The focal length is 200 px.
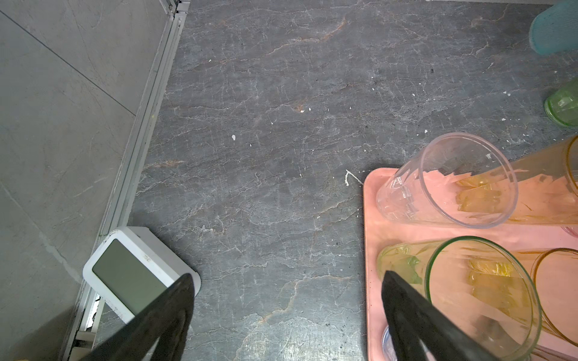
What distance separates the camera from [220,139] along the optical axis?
35.7 cm

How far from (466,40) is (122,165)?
0.717 m

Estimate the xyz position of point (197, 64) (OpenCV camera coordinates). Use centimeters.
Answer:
(-18.2, -19.8, 40.3)

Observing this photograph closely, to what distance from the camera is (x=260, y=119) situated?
0.365 m

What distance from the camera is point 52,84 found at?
28.3cm

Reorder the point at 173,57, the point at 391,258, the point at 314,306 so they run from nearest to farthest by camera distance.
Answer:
the point at 391,258
the point at 314,306
the point at 173,57

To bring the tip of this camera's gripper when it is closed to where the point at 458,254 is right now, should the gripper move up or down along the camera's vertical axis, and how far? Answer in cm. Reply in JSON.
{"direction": "down", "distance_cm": 2.5}

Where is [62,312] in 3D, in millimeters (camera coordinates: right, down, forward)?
(-356, 209, 319)

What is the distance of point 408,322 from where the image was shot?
0.075 metres

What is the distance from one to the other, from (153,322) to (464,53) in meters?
0.565

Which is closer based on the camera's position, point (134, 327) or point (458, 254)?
point (134, 327)

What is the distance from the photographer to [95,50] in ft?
1.110

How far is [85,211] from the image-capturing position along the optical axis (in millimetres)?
343

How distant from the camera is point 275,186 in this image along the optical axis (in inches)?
13.01

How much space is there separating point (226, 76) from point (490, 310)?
468 mm

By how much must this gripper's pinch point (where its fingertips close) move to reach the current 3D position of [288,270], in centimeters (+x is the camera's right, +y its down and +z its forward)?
(0.1, 8.4, 20.2)

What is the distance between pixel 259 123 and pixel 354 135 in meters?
0.168

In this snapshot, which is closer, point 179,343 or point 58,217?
point 179,343

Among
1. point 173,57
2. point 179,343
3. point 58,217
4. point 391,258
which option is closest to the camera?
point 179,343

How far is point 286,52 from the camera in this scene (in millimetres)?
403

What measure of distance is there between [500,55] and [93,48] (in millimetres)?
732

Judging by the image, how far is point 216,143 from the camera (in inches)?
13.98

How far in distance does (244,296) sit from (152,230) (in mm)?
173

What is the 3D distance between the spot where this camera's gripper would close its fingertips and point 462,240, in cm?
16.5

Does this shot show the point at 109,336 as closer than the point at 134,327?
No

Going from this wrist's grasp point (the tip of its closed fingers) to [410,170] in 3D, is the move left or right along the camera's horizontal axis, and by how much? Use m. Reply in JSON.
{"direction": "right", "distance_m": 0.122}

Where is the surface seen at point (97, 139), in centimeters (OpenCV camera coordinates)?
(-33.4, -5.2, 35.3)
